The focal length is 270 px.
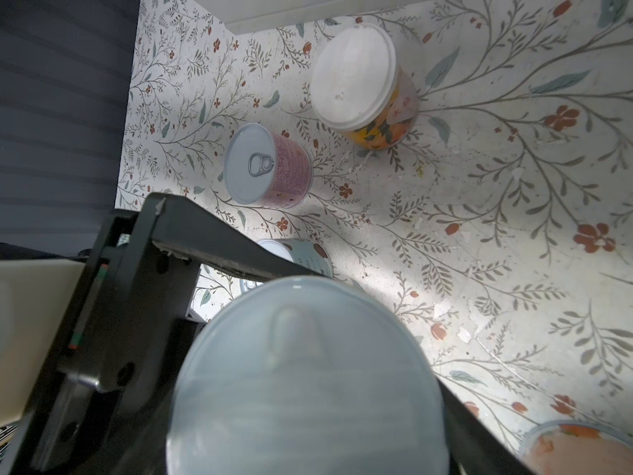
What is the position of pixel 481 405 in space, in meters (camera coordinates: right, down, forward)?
(0.125, 0.120, 0.211)

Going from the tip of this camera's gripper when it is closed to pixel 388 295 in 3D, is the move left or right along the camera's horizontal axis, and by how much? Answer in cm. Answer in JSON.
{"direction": "right", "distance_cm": 7.0}

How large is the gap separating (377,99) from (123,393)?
0.199 m

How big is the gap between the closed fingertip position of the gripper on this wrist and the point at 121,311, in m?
0.071

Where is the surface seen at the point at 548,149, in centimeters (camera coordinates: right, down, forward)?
(15.7, -5.7, 18.6)

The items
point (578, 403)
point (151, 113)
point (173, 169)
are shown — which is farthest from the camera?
point (151, 113)

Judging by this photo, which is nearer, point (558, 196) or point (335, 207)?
point (558, 196)

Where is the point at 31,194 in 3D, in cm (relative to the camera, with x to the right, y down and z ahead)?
(-57.3, -8.2, 50.8)

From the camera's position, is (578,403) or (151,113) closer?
(578,403)

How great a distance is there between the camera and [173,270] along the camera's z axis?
121mm

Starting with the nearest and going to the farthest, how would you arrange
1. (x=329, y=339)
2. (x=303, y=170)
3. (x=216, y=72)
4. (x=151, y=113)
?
(x=329, y=339) < (x=303, y=170) < (x=216, y=72) < (x=151, y=113)

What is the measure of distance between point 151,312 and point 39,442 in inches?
1.99

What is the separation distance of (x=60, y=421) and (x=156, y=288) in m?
0.050

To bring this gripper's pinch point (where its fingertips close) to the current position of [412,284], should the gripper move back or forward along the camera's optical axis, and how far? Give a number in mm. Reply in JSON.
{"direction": "forward", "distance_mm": 142}

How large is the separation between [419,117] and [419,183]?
0.174 feet

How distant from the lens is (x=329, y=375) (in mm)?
74

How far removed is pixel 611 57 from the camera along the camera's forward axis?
17.0 cm

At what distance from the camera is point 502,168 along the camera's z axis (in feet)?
0.658

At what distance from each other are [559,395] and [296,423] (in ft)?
0.689

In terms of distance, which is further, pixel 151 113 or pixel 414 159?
pixel 151 113

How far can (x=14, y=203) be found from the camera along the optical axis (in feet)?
1.619

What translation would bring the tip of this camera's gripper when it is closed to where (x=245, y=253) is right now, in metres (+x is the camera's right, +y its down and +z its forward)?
(-0.024, -0.043, 0.011)

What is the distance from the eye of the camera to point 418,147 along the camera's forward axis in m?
0.232

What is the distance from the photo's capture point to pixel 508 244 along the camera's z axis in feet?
0.654

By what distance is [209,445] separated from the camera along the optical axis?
0.072 meters

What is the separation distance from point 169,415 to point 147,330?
0.157ft

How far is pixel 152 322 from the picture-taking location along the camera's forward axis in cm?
11.1
